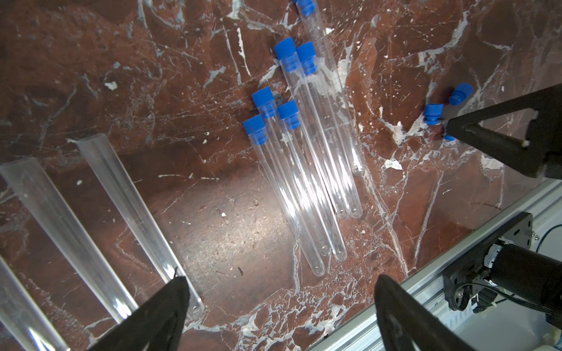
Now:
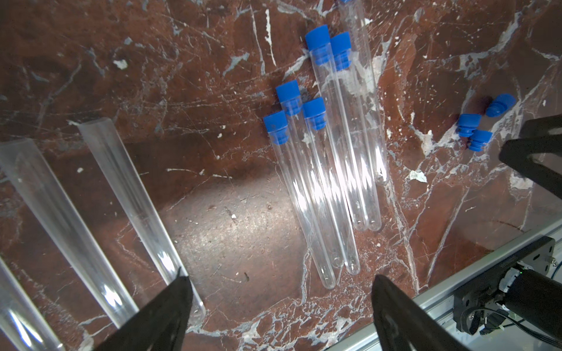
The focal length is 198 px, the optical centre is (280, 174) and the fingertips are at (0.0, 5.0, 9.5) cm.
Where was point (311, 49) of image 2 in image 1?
[280, 59]
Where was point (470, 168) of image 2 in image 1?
[441, 154]
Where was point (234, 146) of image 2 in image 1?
[219, 150]
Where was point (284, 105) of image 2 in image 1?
[260, 110]
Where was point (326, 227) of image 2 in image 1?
[311, 218]
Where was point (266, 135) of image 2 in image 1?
[247, 137]
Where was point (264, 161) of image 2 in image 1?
[247, 161]
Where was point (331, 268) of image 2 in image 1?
[320, 257]
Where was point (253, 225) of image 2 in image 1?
[242, 221]
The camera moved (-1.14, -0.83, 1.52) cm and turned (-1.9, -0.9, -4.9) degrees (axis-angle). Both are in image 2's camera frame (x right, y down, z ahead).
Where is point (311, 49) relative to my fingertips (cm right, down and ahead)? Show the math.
In image 1: (280, 59)
Lens distortion: small
With the camera's turn undone = (280, 59) rotated by (1.9, 0.9, 4.9) degrees = (293, 51)
Disparity in x = 293 − 311 = -18 px
Pixels from centre = 293 − 280 = 13 px
Depth = (focal length × move right − pixels from centre × move ahead) / disparity = (198 × (-1.14) − 13 × 1.52) / (-18) = (-225.72 − 19.76) / (-18) = -245.48 / (-18) = 13.6 cm
Right of the camera ≈ 2.2 cm
Down from the camera ≈ -8.0 cm
From the fingertips = (right, down, depth) − fingertips = (2.2, -8.0, 13.6) − (0.0, 5.0, 9.5) = (2.2, -13.0, 4.1) cm
If I closed now, would that point be between the fingertips? no
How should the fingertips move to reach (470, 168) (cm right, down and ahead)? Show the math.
In image 1: (441, 154)
Lens distortion: small
With the camera's turn undone = (441, 154) rotated by (1.9, 0.9, 4.9) degrees = (448, 161)
Disparity in x = 448 − 470 = -22 px
Pixels from centre = 448 − 280 = 168 px
Depth = (focal length × move right − pixels from centre × move ahead) / disparity = (198 × (-1.14) − 168 × 1.52) / (-22) = (-225.72 − 255.36) / (-22) = -481.08 / (-22) = 21.9 cm
Right of the camera ≈ 21.2 cm
Down from the camera ≈ -0.6 cm
From the fingertips = (right, down, depth) − fingertips = (21.2, -0.6, 21.9) − (0.0, 5.0, 9.5) = (21.2, -5.6, 12.4) cm
If I closed now, would that point be between the fingertips? no
